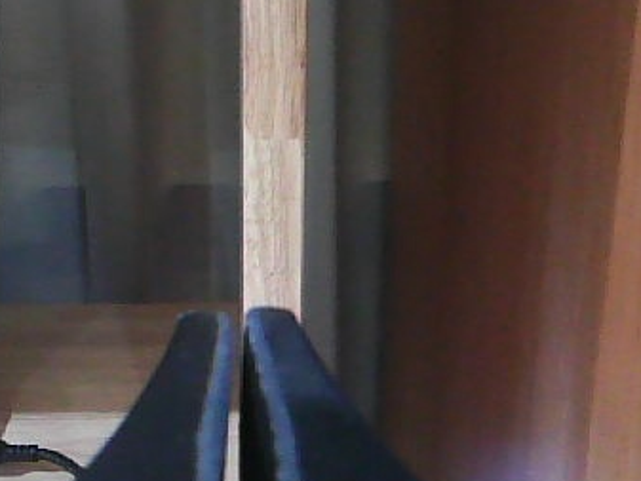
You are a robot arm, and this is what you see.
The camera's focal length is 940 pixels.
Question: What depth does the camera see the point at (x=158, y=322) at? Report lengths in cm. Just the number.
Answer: 59.7

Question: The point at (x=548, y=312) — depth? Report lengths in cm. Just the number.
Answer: 43.8

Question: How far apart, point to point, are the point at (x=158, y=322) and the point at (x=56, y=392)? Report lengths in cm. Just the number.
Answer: 9.9

